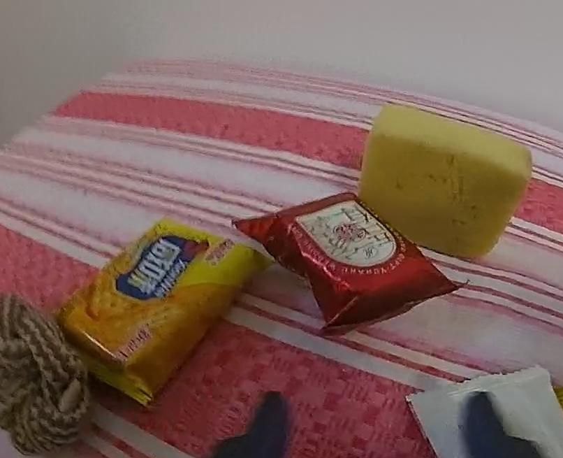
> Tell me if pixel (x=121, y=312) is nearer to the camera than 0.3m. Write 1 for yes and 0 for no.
1
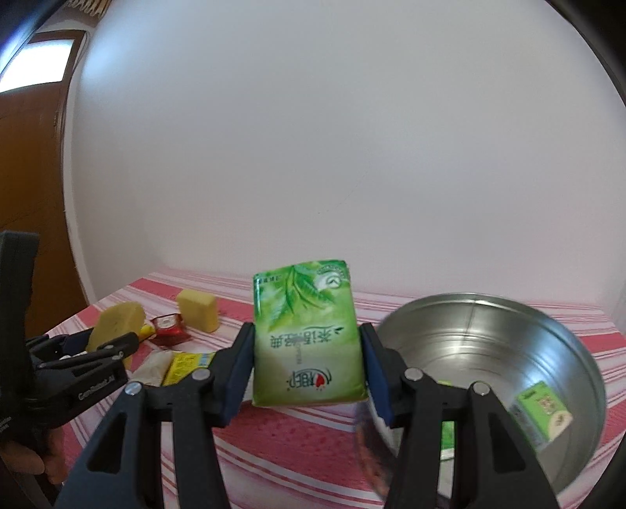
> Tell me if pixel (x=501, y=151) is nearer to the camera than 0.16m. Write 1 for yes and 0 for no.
0
